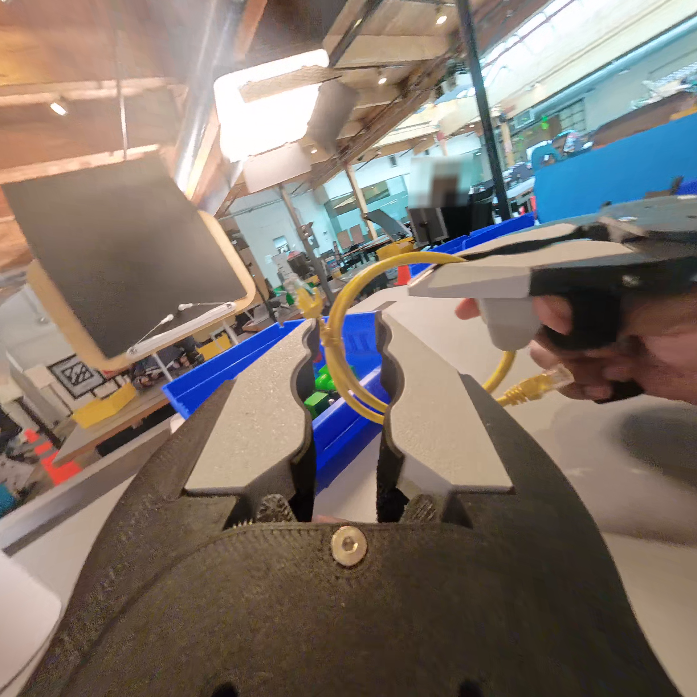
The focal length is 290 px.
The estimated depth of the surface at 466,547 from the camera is 5.0 centimetres.
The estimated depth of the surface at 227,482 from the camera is 6.4 centimetres.
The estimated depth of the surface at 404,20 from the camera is 410.3 centimetres.
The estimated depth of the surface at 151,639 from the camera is 4.1 centimetres.
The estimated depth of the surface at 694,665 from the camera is 10.8 centimetres.
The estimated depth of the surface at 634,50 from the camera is 408.1 centimetres.
